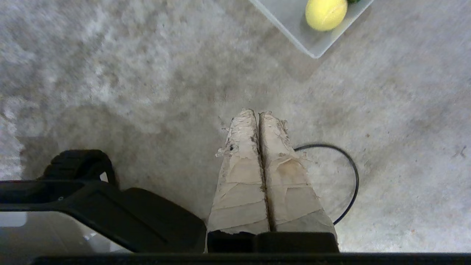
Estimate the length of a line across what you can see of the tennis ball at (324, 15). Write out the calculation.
True size ≈ 6.3 cm
Edge pixels: (305, 15), (344, 15)
Size in pixels = 344 - 305 = 39 px
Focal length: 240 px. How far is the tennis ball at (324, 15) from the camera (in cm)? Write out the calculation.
Depth = focal length × true size / size in pixels = 240 × 6.3 / 39 = 38.8 cm
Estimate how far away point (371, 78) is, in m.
0.457
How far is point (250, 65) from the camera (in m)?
0.460
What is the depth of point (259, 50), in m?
0.453
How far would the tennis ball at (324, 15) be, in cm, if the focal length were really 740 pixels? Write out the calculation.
Depth = focal length × true size / size in pixels = 740 × 6.3 / 39 = 119.5 cm
